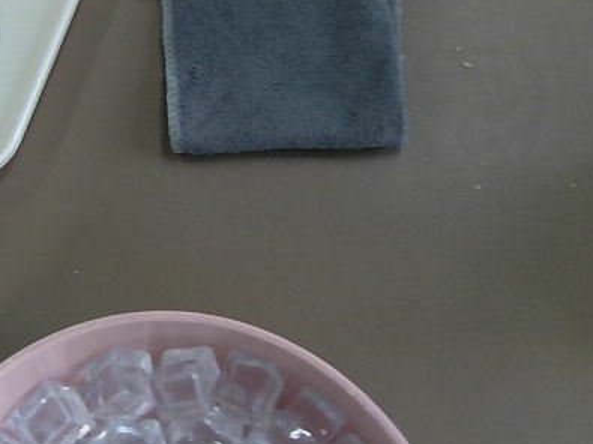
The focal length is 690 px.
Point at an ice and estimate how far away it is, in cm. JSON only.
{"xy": [51, 419], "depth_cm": 27.5}
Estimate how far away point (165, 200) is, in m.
0.363
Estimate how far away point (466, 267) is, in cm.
34.3
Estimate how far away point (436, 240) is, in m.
0.347
